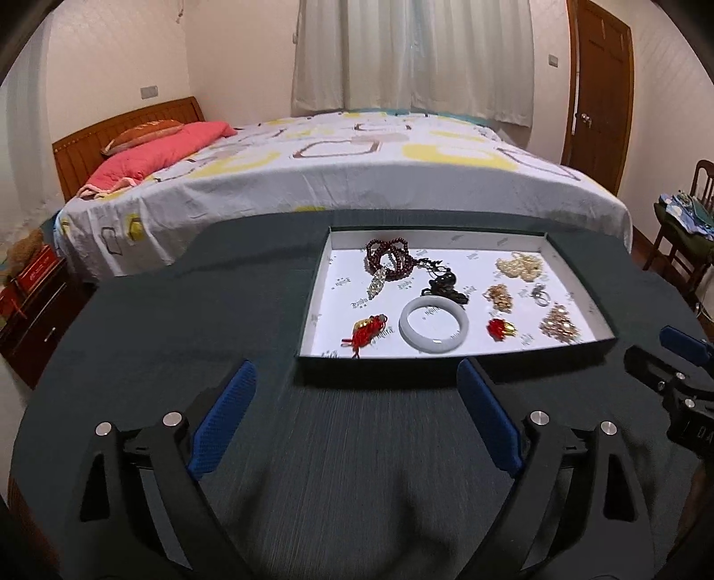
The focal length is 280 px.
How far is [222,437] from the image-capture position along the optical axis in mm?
73

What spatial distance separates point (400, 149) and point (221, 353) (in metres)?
0.574

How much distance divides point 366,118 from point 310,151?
0.862 meters

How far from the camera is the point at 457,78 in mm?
1295

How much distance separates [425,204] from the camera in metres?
0.512

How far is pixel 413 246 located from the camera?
1.209ft

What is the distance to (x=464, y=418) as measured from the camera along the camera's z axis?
19.0 centimetres

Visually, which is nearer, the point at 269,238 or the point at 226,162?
the point at 269,238

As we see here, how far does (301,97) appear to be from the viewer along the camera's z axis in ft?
4.940

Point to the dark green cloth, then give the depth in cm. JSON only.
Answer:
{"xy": [179, 321], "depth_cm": 28.2}

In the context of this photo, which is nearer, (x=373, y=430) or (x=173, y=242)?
(x=373, y=430)

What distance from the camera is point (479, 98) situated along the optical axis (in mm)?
1356

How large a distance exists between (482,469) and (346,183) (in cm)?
51.1

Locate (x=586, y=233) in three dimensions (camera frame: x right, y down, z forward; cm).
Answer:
(51.4, -12.3, 45.0)

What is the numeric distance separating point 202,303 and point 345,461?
0.252m

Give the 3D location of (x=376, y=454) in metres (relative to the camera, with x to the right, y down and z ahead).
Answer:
(0.014, 0.121, 0.174)

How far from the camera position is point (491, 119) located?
1477mm

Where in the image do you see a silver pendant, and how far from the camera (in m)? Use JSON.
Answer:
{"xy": [377, 282], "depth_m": 0.313}

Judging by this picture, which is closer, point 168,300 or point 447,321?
point 447,321
